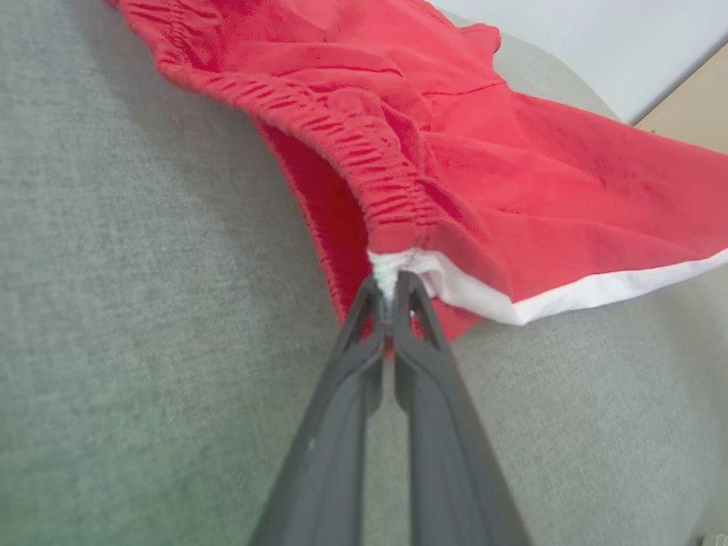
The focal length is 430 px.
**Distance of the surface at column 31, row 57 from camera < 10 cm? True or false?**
False.

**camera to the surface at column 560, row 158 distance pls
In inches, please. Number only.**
10.0

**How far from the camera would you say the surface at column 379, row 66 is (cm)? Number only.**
19.0

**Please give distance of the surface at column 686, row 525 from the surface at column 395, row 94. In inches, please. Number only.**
10.6

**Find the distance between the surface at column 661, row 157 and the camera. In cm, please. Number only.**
24.1

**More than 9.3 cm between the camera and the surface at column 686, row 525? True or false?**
True.

